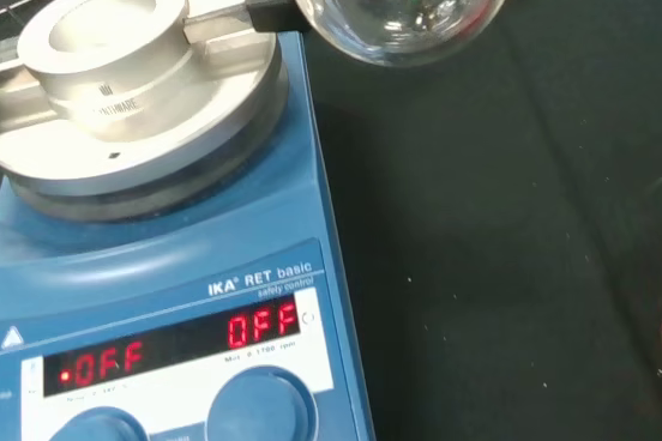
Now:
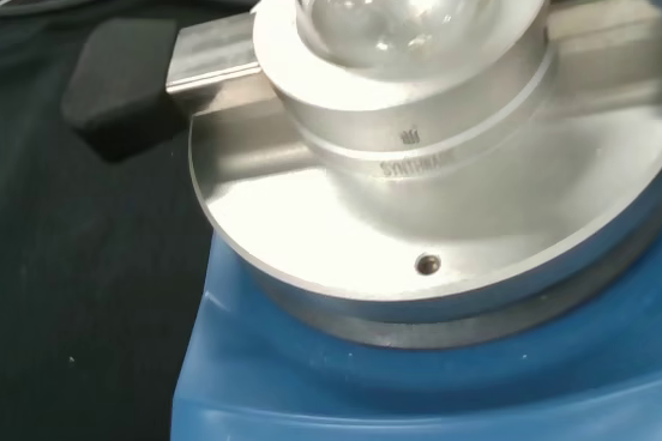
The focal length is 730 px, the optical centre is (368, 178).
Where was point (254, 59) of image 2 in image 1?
[17, 56]
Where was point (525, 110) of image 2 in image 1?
[179, 78]
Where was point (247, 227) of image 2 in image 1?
[13, 154]
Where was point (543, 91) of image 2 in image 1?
[192, 67]
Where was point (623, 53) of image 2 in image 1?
[237, 51]
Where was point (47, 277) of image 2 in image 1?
out of view
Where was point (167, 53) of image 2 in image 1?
out of view
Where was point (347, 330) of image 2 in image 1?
[78, 213]
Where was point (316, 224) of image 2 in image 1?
[55, 147]
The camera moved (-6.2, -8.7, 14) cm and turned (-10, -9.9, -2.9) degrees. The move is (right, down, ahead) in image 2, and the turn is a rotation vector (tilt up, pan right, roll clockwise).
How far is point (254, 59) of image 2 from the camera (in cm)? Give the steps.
Match in image 1: (17, 56)
Lens distortion: small
Corrected for the turn = (17, 56) rotated by (10, 9.9, 2.9) degrees = (159, -82)
Shift in y = -82 − 59 = -141 px
Pixels from centre = -82 − 178 = -260 px
Depth = (focal length × move down − pixels from centre × move ahead) ÷ shift = (730 × (-8.7) − (-260) × 14) ÷ (-141) = (-6351 − (-3640)) ÷ (-141) = -2711 ÷ (-141) = 19.2 cm
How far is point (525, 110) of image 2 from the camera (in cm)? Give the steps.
Match in image 1: (179, 78)
Lens distortion: small
Corrected for the turn = (179, 78) rotated by (10, 9.9, 2.9) degrees = (313, -58)
Shift in x = 313 − 525 = -212 px
Pixels from centre = 313 − 368 = -55 px
Depth = (focal length × move right − pixels from centre × move ahead) ÷ shift = (730 × (-6.2) − (-55) × 14) ÷ (-212) = (-4526 − (-770)) ÷ (-212) = -3756 ÷ (-212) = 17.7 cm
